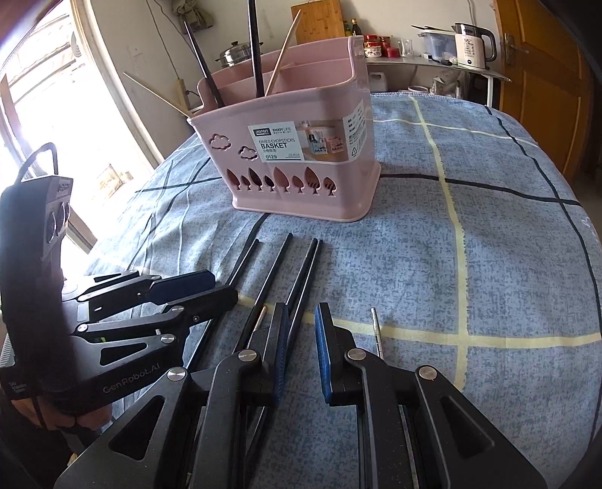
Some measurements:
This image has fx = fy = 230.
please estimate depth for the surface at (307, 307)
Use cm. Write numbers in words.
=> Fifteen centimetres.
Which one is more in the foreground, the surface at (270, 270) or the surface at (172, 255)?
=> The surface at (270, 270).
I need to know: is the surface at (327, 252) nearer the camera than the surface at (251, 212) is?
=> Yep.
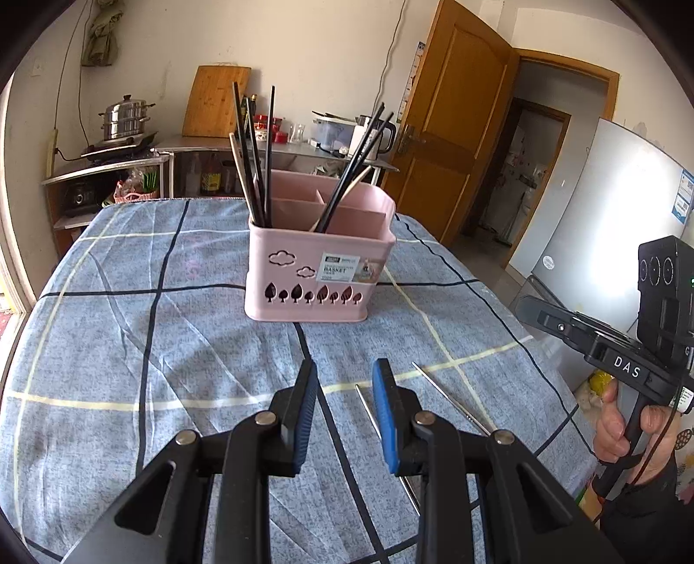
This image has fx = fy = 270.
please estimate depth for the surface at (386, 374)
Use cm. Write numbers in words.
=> Ten centimetres.
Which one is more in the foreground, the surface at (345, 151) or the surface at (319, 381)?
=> The surface at (319, 381).
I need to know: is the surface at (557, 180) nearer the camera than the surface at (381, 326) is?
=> Nope.
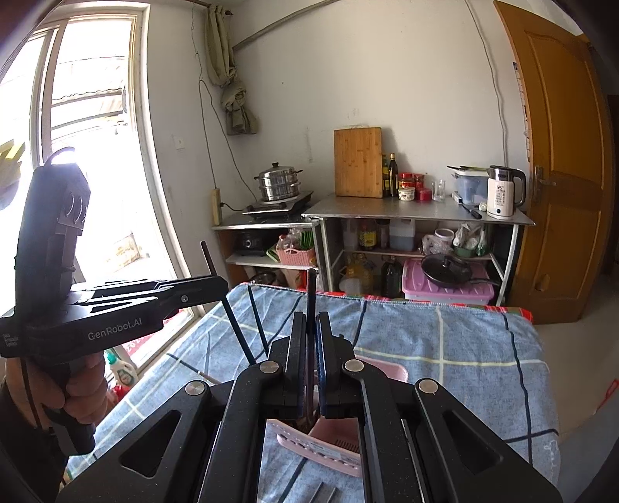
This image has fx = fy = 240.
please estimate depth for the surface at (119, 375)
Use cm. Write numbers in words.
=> Eighty-three centimetres.
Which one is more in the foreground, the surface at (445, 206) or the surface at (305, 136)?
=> The surface at (445, 206).
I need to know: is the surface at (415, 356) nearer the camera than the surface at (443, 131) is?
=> Yep.
